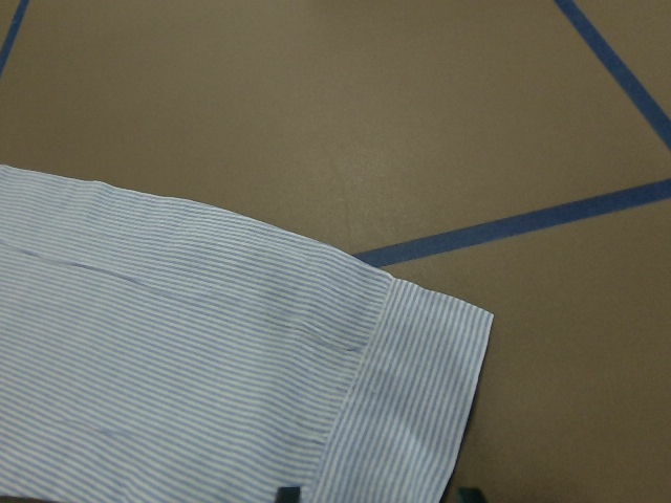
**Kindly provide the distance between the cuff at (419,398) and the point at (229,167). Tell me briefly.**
roughly 6.4 inches

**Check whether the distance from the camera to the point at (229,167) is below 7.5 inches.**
nope

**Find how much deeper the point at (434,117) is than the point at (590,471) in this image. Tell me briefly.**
The point at (434,117) is farther by 3.9 inches.

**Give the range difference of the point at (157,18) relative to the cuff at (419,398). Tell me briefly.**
My estimate is 7.2 inches.

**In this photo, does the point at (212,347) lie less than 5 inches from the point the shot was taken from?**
nope

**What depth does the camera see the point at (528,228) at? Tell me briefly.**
Roughly 8.5 inches from the viewpoint.

